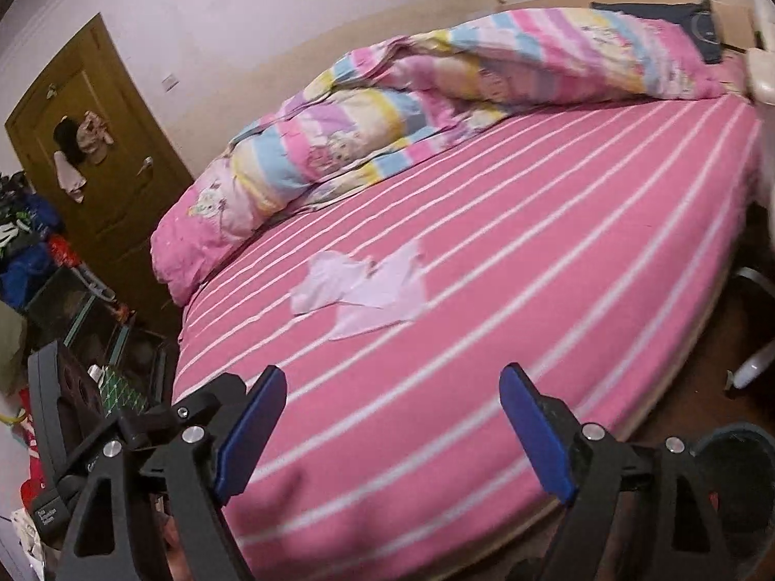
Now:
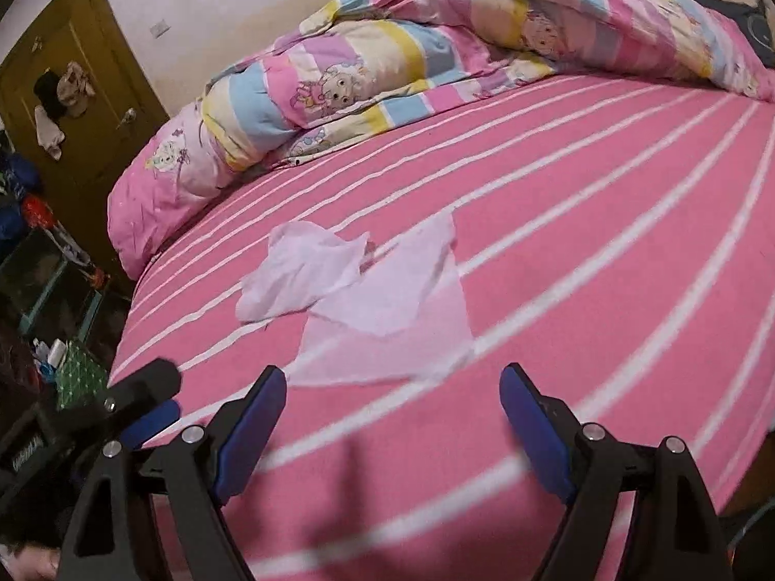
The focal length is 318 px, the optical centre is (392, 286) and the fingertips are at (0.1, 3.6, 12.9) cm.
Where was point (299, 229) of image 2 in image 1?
[328, 256]
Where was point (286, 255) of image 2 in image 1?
[322, 271]
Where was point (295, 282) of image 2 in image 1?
[329, 286]
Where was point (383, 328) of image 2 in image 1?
[382, 303]
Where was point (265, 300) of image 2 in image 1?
[310, 299]
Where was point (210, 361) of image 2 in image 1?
[274, 341]
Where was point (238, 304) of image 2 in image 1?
[292, 303]
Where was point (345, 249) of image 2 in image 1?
[358, 265]
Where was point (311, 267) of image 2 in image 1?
[339, 277]
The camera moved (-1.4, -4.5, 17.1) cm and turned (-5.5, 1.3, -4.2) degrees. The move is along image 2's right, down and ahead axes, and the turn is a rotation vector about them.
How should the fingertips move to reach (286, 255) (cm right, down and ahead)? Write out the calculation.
Match in image 1: (322, 271)
Lens distortion: too large to triangulate
Depth ≈ 26.0 cm
Right of the camera ≈ -9.1 cm
Down from the camera ≈ -2.7 cm
Offset = (right, down, depth) − fingertips = (-9.1, -2.7, 26.0) − (0.1, 3.6, 12.9) = (-9.2, -6.3, 13.1) cm
Would closing now pinch that exact spot? no
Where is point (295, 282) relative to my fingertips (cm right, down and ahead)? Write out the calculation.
Match in image 1: (329, 286)
Lens distortion: small
With the camera's turn undone = (329, 286) rotated by (5.5, -1.3, 4.2) degrees = (322, 250)
Shift in y = 250 − 282 = -32 px
Pixels from centre = 250 − 286 = -36 px
Depth = (focal length × move down − pixels from centre × move ahead) / shift = (318 × (-4.5) − (-36) × 17.1) / (-32) = (-1431 − (-615.6)) / (-32) = -815.4 / (-32) = 25.5 cm
Right of the camera ≈ -8.0 cm
Down from the camera ≈ -0.4 cm
Offset = (right, down, depth) − fingertips = (-8.0, -0.4, 25.5) − (0.1, 3.6, 12.9) = (-8.1, -4.0, 12.6) cm
Would closing now pinch that exact spot? no
